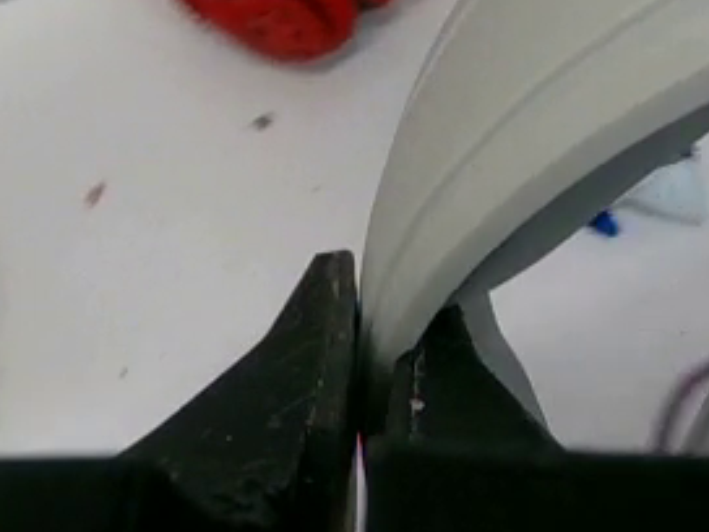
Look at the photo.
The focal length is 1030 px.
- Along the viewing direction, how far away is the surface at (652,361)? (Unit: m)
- It's about 0.634 m away.
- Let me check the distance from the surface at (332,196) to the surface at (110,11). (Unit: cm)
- About 18.8 cm apart.
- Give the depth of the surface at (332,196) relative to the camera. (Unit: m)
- Its depth is about 0.640 m.
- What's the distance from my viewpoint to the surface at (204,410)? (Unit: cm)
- The depth is 9.3 cm.
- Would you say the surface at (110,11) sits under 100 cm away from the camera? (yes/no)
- Yes
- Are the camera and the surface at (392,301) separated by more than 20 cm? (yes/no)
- No
